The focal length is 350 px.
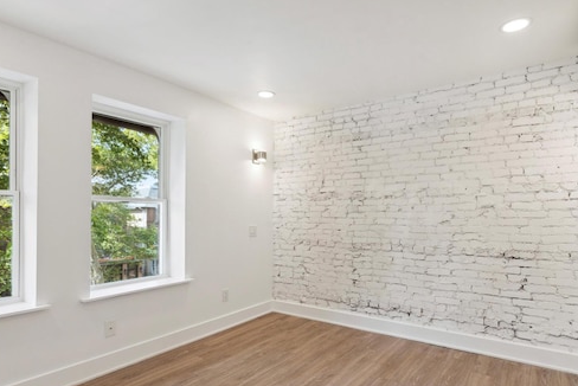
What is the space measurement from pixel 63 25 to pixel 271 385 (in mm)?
2940

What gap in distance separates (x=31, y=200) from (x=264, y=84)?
2197 mm

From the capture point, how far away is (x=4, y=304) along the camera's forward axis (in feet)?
7.91

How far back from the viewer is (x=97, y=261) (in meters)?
3.03

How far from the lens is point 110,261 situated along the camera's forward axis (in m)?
3.12

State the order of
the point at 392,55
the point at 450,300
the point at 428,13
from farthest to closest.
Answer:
the point at 450,300 > the point at 392,55 > the point at 428,13

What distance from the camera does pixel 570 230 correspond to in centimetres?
290

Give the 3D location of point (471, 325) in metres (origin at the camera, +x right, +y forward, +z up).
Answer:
(1.74, 3.29, -1.26)

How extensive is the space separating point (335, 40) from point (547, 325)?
2.92m

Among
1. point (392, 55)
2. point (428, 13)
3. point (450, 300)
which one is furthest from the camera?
point (450, 300)

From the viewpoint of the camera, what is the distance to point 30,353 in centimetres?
234

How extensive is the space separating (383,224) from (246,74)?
211 cm

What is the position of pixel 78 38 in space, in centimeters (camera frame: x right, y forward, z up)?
(-152, 260, 111)

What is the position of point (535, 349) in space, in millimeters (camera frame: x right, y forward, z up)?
(2117, 2958, -1350)

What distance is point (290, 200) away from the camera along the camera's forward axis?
15.2 feet

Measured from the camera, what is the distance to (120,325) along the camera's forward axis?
9.51 feet

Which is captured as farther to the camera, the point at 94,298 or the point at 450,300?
the point at 450,300

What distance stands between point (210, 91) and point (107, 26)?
132cm

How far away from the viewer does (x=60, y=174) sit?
262 centimetres

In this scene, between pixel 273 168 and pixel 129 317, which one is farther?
pixel 273 168

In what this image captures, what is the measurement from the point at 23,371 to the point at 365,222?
329 centimetres

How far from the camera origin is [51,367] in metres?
2.44

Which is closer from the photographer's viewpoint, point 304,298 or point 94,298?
point 94,298
